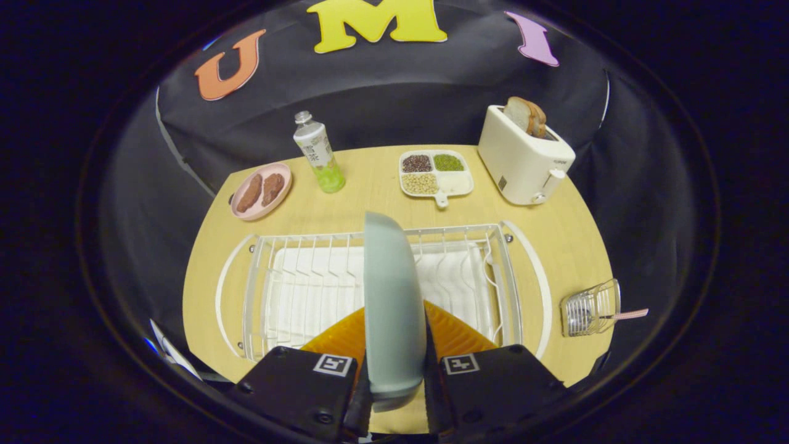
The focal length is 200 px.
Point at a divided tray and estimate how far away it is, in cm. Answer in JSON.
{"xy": [436, 174], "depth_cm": 45.9}
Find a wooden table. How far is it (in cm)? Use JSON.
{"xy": [370, 203], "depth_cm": 42.6}
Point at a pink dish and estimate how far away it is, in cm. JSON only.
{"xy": [261, 191], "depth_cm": 47.2}
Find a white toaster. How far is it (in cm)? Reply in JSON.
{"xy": [524, 163], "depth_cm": 29.8}
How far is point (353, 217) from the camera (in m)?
0.403
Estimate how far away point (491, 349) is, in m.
0.065
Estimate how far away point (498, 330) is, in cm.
24.5
